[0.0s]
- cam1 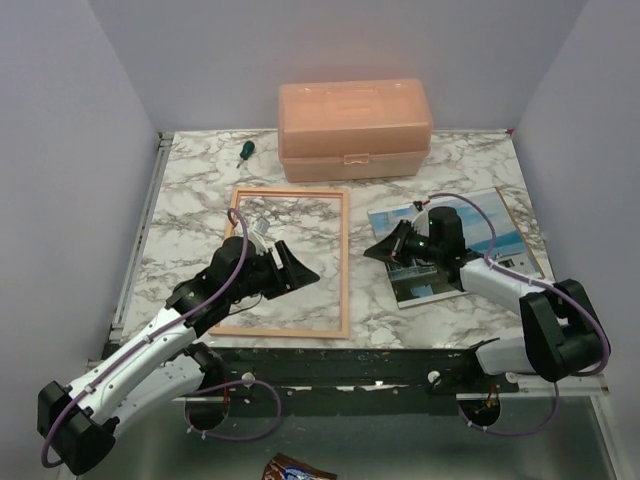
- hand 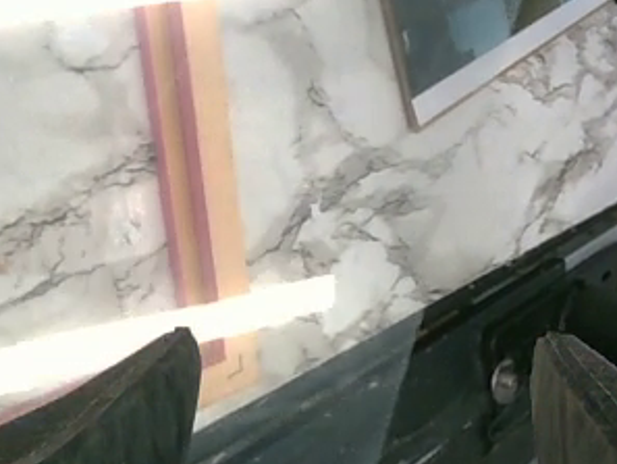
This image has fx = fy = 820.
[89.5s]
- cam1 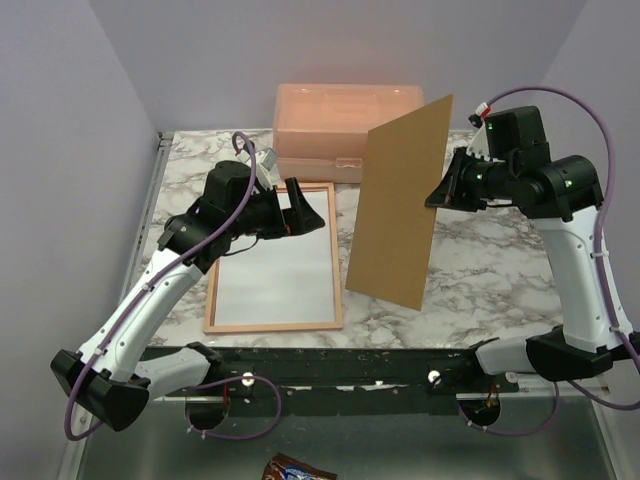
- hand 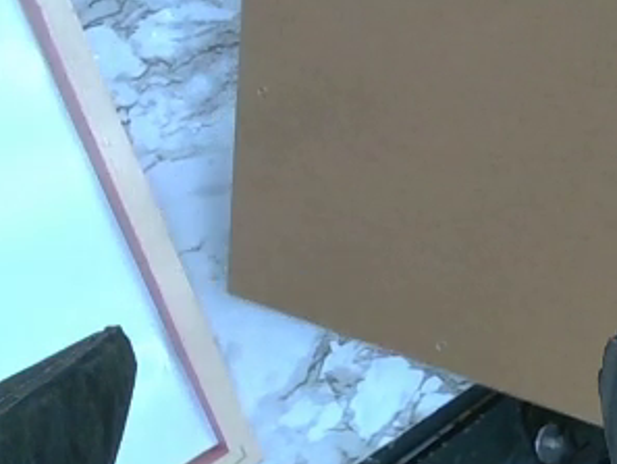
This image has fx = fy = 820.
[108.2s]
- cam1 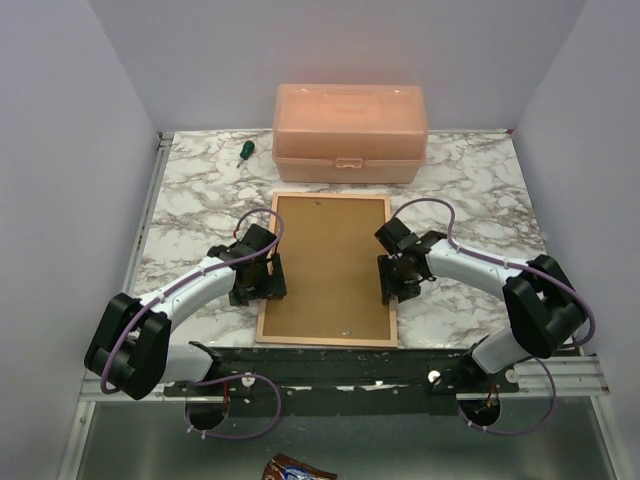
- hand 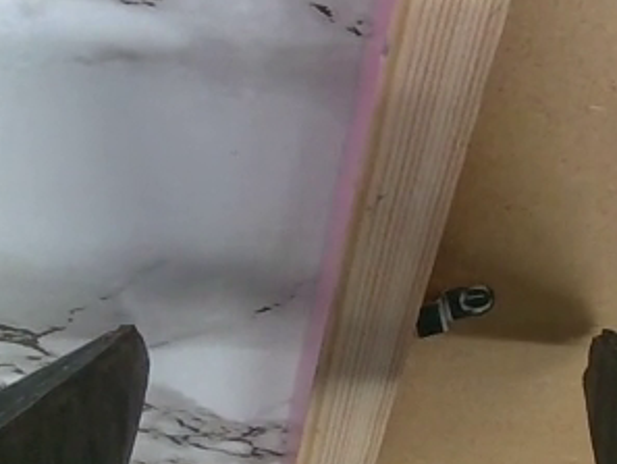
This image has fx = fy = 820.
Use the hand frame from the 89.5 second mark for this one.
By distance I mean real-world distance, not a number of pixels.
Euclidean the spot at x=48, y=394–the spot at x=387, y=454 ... 40.6 cm.
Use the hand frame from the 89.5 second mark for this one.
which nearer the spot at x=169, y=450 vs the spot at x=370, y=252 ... The spot at x=370, y=252.
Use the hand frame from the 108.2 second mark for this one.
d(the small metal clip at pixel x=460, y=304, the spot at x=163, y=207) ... 5.8 cm.
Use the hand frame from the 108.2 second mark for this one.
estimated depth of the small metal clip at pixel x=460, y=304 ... 15.4 cm.
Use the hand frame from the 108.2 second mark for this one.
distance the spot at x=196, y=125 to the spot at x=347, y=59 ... 2.8 cm.
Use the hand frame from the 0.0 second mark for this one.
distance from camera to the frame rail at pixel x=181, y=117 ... 30.8 cm.
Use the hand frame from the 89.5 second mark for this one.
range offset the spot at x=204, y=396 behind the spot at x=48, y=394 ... 31.1 cm.
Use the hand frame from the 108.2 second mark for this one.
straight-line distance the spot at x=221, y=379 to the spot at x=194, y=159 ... 5.1 cm.
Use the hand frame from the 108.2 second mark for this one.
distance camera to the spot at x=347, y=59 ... 13.3 cm.
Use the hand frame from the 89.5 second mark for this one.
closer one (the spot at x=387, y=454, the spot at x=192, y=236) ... The spot at x=192, y=236.
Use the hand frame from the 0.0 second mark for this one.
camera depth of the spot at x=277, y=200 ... 35.4 cm.
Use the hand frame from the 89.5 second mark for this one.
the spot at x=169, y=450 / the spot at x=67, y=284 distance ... 9.9 cm.
